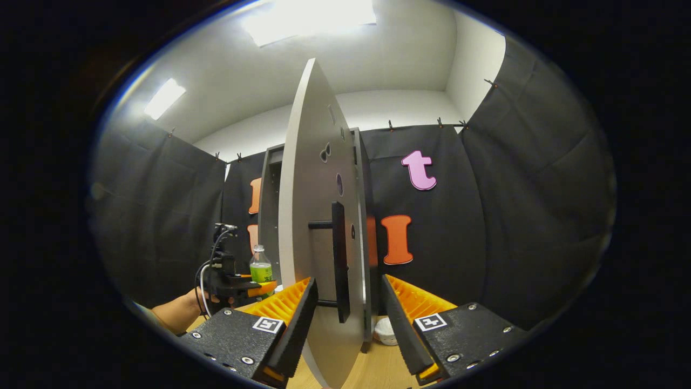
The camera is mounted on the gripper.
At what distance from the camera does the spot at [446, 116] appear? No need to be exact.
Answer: 132 cm
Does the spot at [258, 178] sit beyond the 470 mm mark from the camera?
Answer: Yes
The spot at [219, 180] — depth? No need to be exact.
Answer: 112 cm
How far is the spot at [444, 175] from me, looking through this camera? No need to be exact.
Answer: 75 cm
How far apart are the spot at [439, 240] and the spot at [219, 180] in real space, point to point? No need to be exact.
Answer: 156 cm
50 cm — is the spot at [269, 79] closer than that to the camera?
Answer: No
